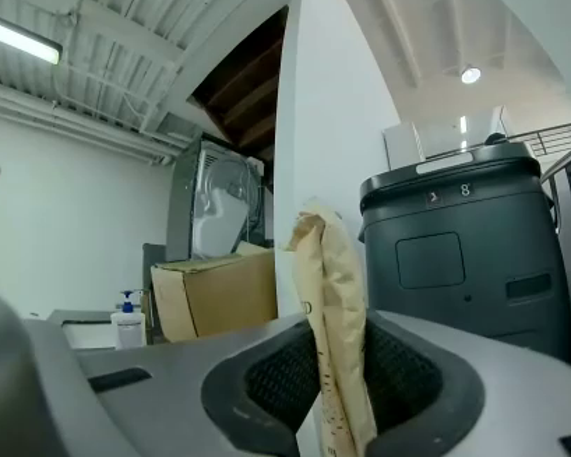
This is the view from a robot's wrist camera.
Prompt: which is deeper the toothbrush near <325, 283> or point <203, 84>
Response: point <203, 84>

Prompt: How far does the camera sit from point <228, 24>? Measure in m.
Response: 1.122 meters

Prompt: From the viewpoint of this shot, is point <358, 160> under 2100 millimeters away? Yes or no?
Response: yes

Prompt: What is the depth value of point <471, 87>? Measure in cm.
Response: 316.9 centimeters

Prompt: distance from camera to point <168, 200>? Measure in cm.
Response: 311.9 centimeters

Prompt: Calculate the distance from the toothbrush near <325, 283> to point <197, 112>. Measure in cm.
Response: 256.0 centimeters

